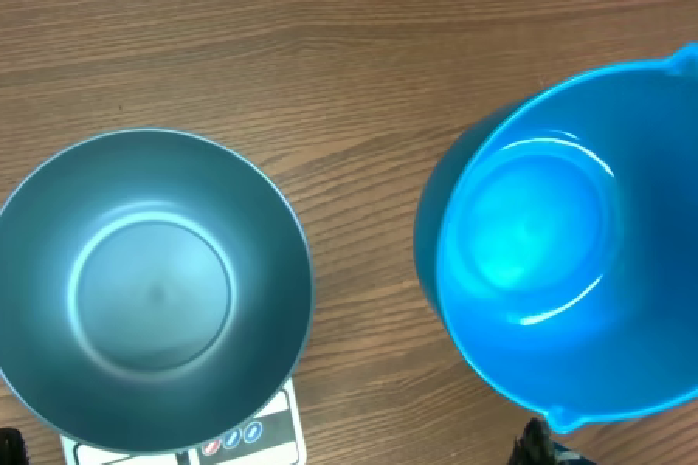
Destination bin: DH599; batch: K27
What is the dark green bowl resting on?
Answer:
A white device with buttons, likely a scale
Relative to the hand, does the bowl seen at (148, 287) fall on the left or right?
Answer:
Left.
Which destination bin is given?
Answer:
The destination bin is DH599.
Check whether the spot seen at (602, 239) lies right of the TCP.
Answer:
Yes.
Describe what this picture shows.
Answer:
An empty dark green bowl sits on a white device with buttons, beside an empty bright blue container with small spouts on its rim, over a wood-grain surface.
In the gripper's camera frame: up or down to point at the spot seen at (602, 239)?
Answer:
Up.
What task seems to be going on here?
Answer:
Probably weighing something in a bowl
